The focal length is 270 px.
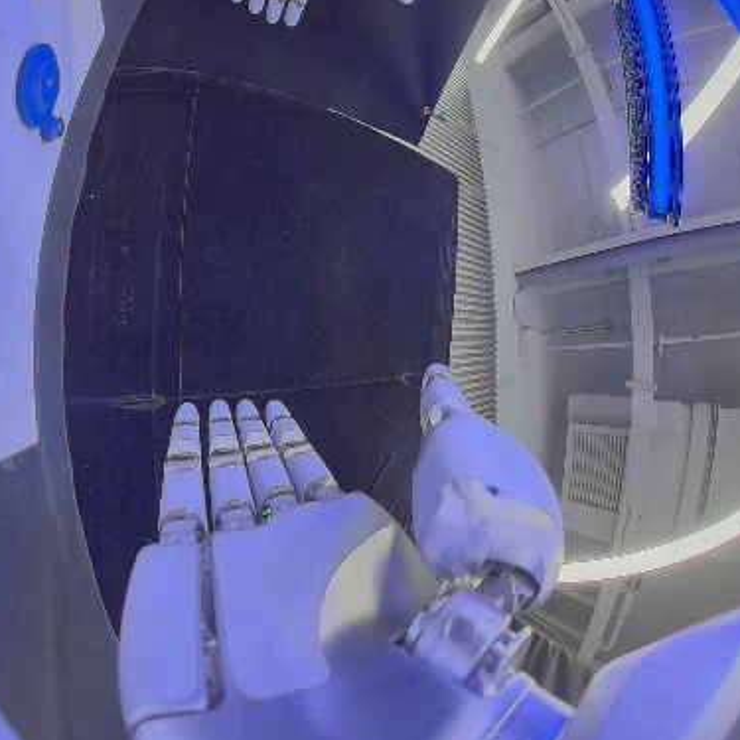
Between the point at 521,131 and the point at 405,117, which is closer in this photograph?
the point at 405,117

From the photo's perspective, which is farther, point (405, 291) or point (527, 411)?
point (527, 411)

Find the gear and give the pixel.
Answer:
(40, 87)

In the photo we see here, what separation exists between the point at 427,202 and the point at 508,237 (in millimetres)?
863

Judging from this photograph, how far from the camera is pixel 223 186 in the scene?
2.062 ft

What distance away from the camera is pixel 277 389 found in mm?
795

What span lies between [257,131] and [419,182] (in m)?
0.684

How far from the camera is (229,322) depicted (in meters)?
0.699

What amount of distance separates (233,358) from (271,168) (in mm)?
487

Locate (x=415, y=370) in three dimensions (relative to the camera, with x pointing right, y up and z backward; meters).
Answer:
(0.187, -0.001, -1.098)

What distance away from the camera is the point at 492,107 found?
1.556 metres

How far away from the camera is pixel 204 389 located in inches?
26.65

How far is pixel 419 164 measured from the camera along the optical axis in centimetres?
101.8

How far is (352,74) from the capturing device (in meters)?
0.681

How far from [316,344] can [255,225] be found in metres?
0.357

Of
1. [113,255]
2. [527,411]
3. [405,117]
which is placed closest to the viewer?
[113,255]

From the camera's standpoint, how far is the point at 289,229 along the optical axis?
75.7cm

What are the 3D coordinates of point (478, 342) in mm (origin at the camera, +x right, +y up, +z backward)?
(593, 113, -1392)
